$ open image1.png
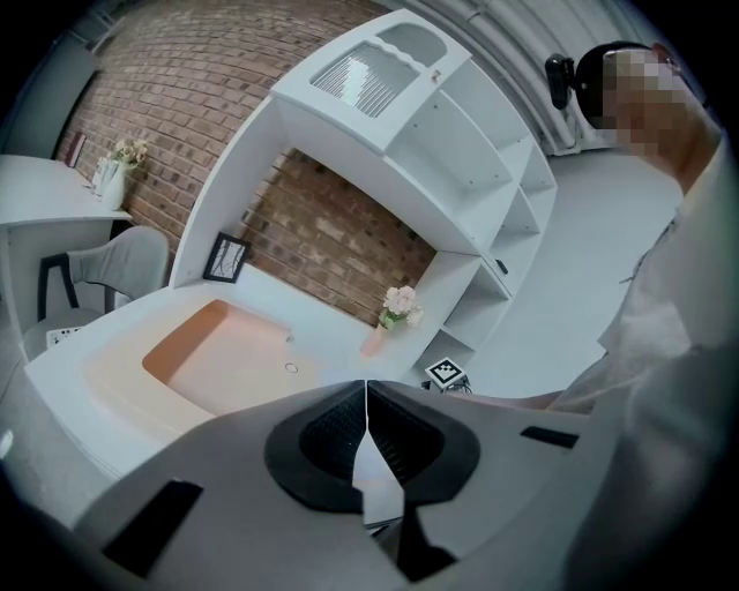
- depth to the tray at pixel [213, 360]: 24.2 centimeters.
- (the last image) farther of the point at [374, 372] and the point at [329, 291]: The point at [329, 291].
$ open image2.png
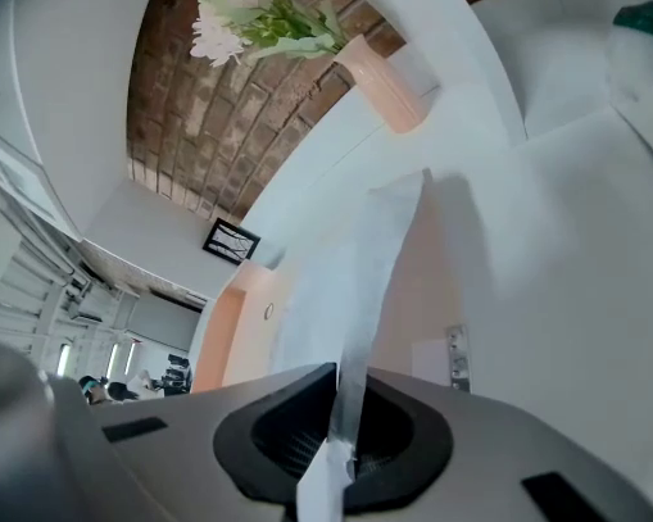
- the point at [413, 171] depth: 17.8 centimeters.
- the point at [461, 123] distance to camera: 15.0 centimeters.
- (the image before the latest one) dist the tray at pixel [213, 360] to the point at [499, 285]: 82.6 centimeters.
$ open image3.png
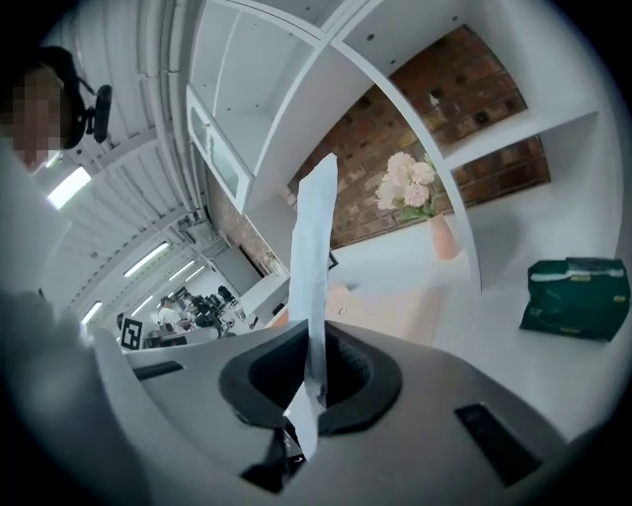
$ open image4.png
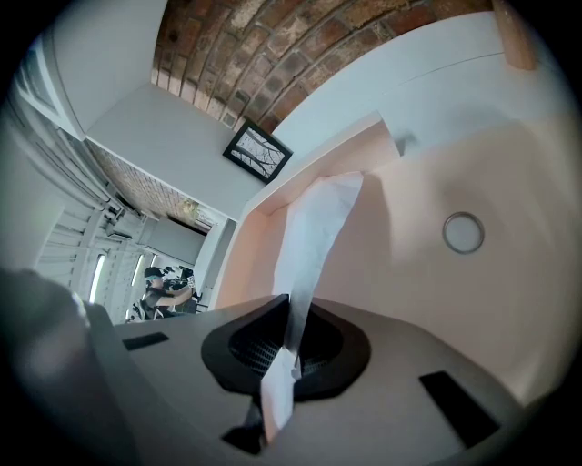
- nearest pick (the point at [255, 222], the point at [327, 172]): The point at [327, 172].
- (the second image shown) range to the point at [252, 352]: 28.9 centimeters.
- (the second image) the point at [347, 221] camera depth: 23.3 centimeters.
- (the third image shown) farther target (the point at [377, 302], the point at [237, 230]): The point at [237, 230].
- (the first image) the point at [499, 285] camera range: 54.0 centimeters.
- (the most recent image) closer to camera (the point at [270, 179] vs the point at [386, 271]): The point at [386, 271].
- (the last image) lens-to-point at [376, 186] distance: 12.0 centimeters.
